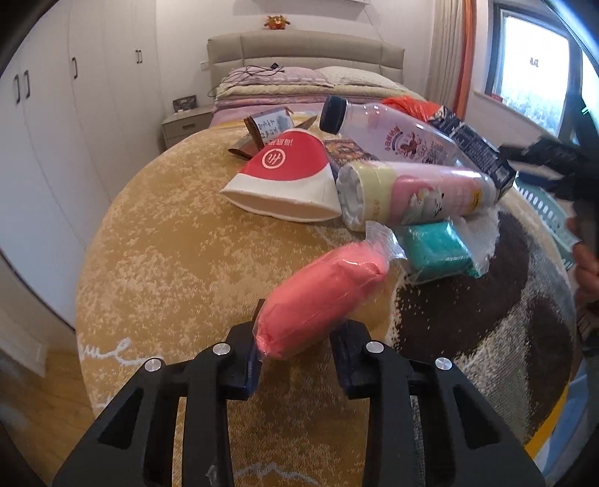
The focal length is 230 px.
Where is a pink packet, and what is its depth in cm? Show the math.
Position in the image: (302, 310)
Opposite edges: (305, 266), (345, 316)
Size in the image = √((345 − 305)² + (316 − 266)²) = 64 px
Real size ≈ 2.3 cm
Distance = focal length × real size ÷ size in the image = 230 × 2.3 ÷ 64 = 8.3 cm
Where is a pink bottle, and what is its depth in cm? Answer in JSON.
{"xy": [385, 132], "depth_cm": 19.0}
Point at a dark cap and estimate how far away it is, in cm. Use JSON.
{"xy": [333, 110], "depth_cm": 18.6}
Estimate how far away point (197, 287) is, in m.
0.14
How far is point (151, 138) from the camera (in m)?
1.41
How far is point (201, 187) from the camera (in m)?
0.21
